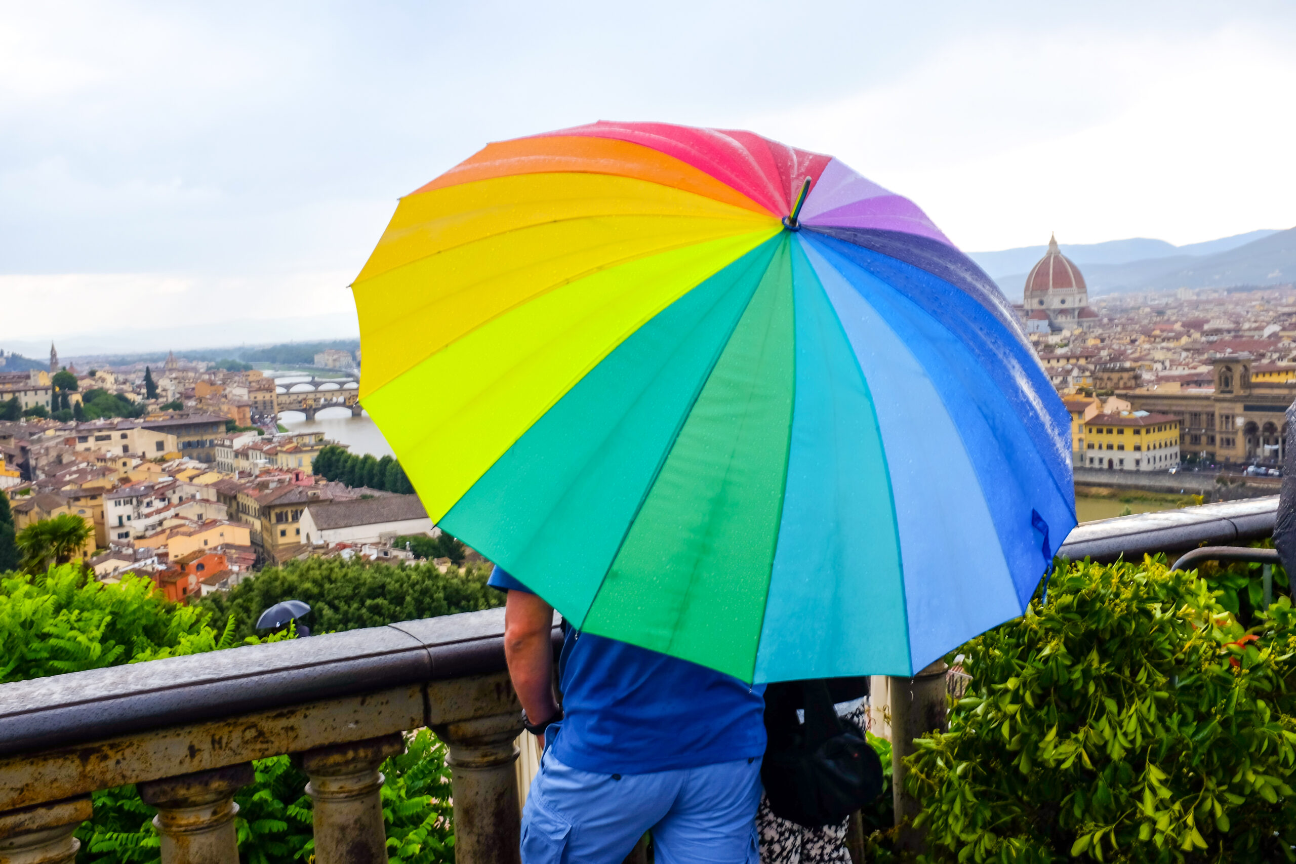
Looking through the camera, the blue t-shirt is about 8 feet away.
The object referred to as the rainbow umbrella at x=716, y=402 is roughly 4 feet long.
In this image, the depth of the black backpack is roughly 9 feet.
